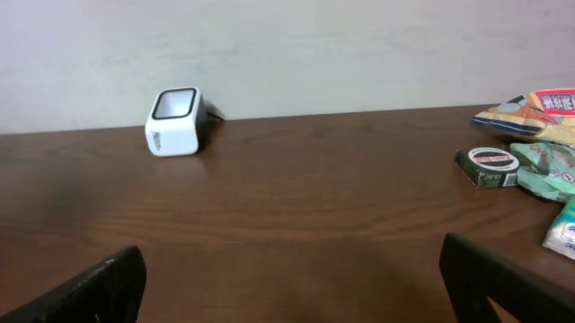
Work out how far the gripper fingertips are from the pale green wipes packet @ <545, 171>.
400 mm

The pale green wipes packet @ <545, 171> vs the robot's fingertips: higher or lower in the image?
higher

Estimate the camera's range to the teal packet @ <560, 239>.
274 mm

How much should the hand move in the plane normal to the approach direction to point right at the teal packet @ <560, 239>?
right: 260 mm, down: 111 mm

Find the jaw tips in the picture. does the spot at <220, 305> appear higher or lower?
lower

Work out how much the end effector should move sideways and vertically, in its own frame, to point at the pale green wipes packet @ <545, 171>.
right: 310 mm, down: 85 mm

